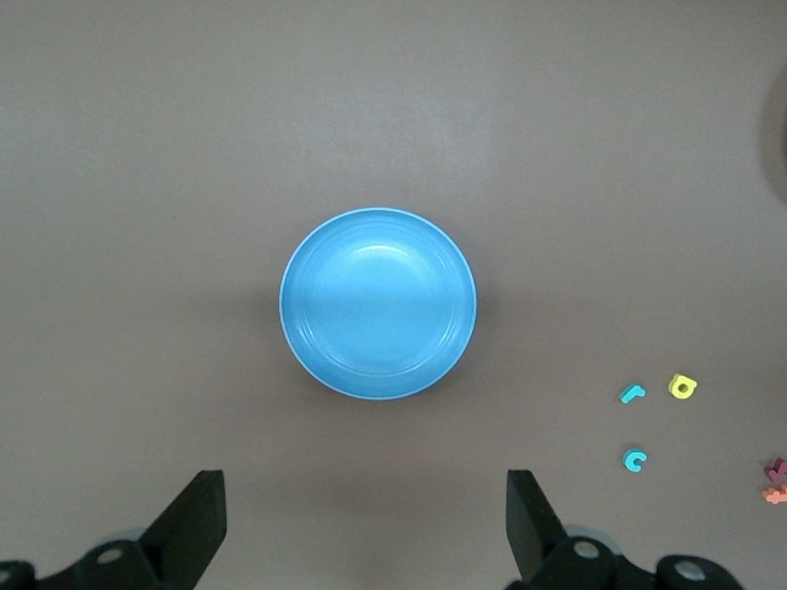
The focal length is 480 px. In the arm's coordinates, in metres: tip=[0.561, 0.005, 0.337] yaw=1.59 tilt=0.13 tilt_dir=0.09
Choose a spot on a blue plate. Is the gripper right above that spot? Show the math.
Blue plate: at (378, 294)
Spot straight below the gripper: (383, 289)
Offset right in the image ≈ -0.006 m
Offset up in the image ≈ -0.006 m
Image right, in the arm's axes = (cos(yaw), sin(yaw)) = (cos(1.59), sin(1.59)) = (-0.019, 1.000)
Image up, in the arm's axes = (-sin(yaw), cos(yaw)) = (-1.000, -0.019)
Move = offset right × image right + offset up × image up = -0.006 × (-0.019, 1.000) + (-0.006) × (-1.000, -0.019) = (0.006, -0.006) m
Target = tip + move = (0.561, 0.005) + (0.006, -0.006) = (0.567, -0.001) m
Distance to move = √(0.006² + (-0.006)²) = 0.008 m
Lined up (within 0.02 m)? 0.008 < 0.02, so yes
